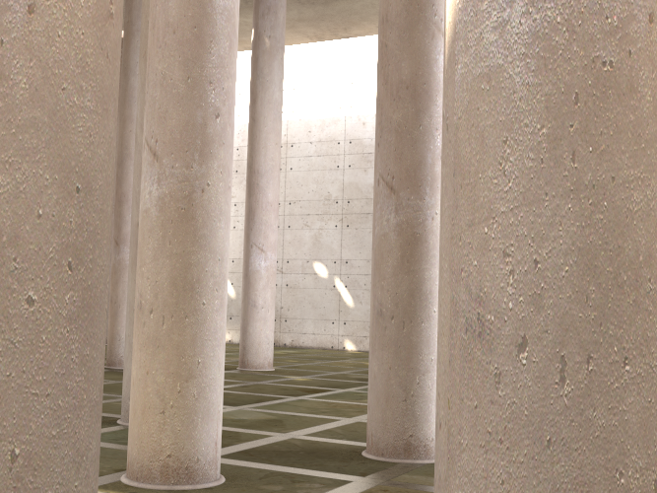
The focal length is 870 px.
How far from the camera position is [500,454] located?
2688 millimetres

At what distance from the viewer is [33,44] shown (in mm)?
2810

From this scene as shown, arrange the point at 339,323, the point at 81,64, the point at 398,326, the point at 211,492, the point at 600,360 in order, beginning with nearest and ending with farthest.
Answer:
the point at 600,360 < the point at 81,64 < the point at 211,492 < the point at 398,326 < the point at 339,323

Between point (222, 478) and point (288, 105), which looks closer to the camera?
point (222, 478)

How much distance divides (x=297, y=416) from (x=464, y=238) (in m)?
9.54

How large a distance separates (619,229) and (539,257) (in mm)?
252

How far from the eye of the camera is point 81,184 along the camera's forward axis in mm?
2927

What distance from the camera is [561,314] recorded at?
2.64 m

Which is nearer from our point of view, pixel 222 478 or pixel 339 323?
pixel 222 478

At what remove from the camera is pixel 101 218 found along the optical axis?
9.98 feet

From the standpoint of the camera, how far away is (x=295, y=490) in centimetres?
726

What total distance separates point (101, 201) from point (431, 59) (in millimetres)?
6591

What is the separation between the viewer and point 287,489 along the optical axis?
728cm

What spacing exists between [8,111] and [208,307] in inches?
184

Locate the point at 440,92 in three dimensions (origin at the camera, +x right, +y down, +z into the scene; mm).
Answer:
(1171, -1611, 9138)

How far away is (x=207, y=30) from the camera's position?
7422 mm

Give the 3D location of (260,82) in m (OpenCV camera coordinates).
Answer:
(-1.60, -3.86, 20.47)

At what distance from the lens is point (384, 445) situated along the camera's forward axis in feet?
29.1

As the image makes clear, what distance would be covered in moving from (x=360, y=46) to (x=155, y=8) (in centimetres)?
2418

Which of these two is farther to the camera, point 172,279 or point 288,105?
point 288,105

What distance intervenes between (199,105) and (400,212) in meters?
2.59

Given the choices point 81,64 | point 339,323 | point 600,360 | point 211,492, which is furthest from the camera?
point 339,323

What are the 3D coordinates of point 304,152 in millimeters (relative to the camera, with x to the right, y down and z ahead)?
(-856, -3398, 31477)
